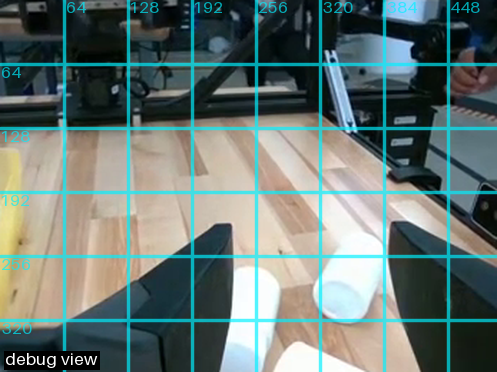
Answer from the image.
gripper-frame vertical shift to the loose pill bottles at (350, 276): 13 cm down
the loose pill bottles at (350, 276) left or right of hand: right
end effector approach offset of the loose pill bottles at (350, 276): 18 cm
